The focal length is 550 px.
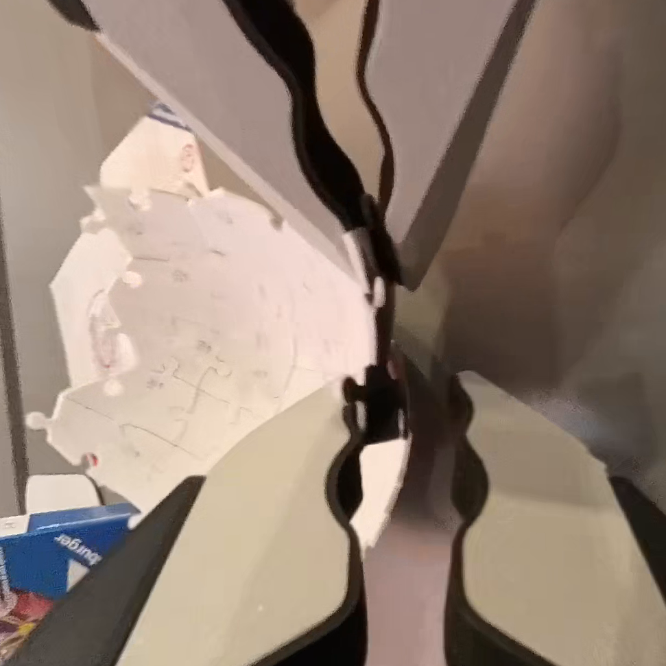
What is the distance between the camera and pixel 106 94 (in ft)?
1.137

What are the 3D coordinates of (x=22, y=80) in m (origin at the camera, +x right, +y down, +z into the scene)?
(-0.208, -0.165, 0.455)

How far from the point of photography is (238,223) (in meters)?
0.180

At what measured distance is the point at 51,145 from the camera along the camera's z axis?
41.8cm

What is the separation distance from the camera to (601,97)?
0.436 feet

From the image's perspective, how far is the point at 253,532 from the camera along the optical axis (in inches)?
3.18

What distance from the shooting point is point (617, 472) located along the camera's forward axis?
0.122 metres

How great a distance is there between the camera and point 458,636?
0.066 m

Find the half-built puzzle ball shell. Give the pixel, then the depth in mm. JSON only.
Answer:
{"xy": [212, 337], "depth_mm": 191}

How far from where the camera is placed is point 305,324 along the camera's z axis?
0.170 m
